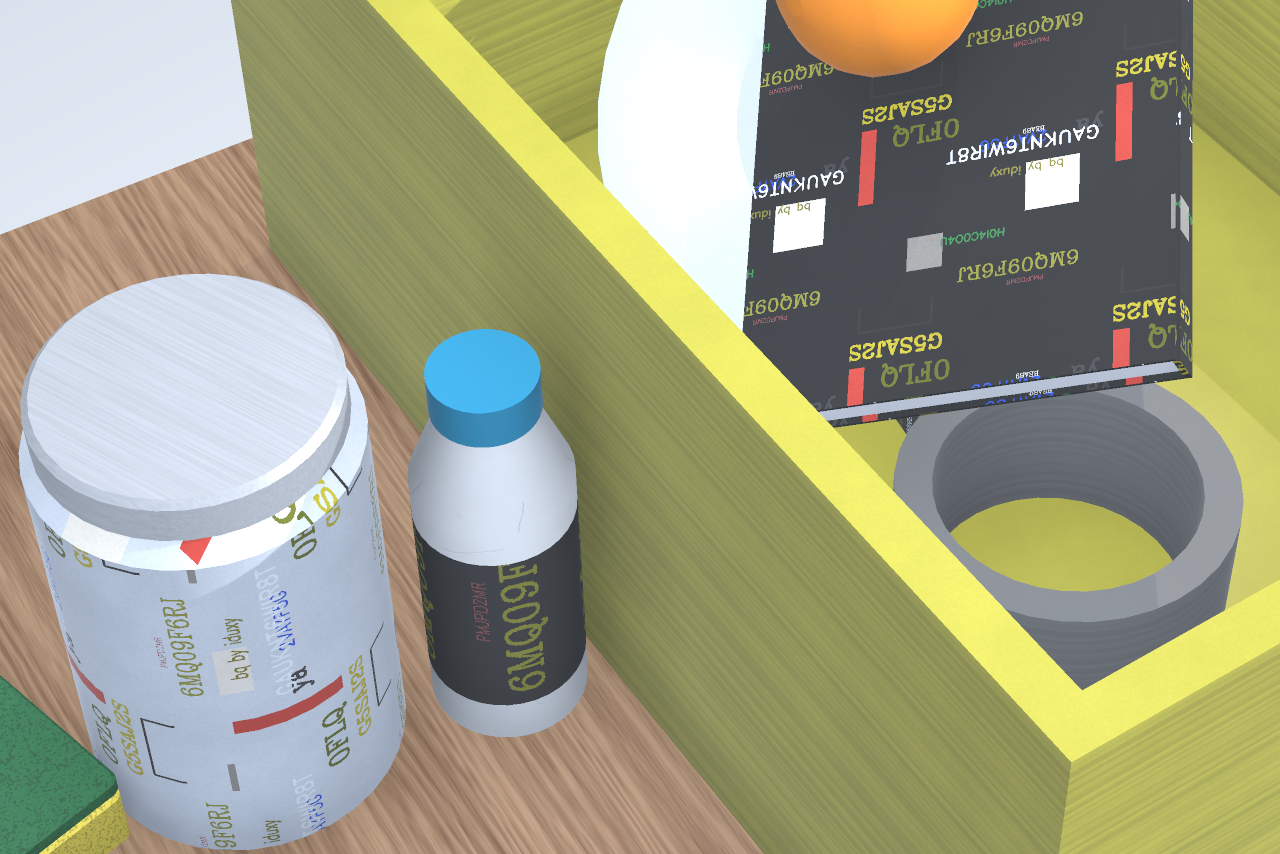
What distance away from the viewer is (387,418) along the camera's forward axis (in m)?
0.939

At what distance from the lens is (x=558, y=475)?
79.5 centimetres

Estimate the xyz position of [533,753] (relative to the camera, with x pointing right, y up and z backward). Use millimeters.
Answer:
(-30, -92, -851)

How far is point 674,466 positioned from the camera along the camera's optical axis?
2.496ft

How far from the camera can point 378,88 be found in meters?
0.833

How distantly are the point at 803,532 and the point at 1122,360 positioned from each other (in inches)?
5.16

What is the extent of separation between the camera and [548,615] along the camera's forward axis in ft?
2.696

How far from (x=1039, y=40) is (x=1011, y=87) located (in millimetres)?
16

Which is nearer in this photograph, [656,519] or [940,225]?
[656,519]

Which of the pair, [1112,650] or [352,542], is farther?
[1112,650]

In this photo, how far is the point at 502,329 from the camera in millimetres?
829

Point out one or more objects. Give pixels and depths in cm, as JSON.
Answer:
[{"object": "jar", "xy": [216, 557], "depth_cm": 73.6}]

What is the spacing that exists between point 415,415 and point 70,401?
198mm

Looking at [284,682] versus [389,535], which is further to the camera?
[389,535]

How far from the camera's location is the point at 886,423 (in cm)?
92.9

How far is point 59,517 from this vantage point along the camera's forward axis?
0.745 m

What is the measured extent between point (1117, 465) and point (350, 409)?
249 mm

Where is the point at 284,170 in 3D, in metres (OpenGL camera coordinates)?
(-0.111, 0.080, -0.942)
